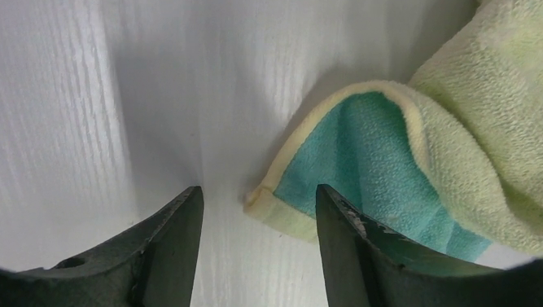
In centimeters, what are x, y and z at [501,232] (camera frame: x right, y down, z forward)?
(8.5, 2.9, 13.2)

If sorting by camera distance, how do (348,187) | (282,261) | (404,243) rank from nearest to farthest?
(404,243) < (348,187) < (282,261)

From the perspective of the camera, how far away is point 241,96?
13.6 cm

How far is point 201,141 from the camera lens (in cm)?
13.9

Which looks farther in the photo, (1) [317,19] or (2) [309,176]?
(2) [309,176]

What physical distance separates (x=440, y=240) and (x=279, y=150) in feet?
0.28

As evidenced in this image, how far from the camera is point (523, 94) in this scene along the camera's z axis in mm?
120

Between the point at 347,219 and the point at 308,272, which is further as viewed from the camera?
the point at 308,272

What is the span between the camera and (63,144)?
0.13m

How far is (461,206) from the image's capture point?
0.13m

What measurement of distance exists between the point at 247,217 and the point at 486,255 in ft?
0.49

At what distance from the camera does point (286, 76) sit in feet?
0.45

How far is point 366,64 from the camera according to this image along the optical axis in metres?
0.14

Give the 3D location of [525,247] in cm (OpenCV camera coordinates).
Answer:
(9.4, 3.5, 13.2)

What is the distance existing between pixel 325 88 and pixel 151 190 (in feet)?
0.27

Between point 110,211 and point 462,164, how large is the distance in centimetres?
13.5

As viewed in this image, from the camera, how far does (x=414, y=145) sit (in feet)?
0.42

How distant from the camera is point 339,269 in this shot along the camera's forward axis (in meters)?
0.10

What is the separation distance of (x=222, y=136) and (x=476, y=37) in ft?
0.33

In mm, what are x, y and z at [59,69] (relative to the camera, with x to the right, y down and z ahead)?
(-72, -28, 116)

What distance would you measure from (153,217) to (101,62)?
0.06m

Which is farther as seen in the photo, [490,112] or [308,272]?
[308,272]

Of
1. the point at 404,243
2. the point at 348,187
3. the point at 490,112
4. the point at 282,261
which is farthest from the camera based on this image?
the point at 282,261
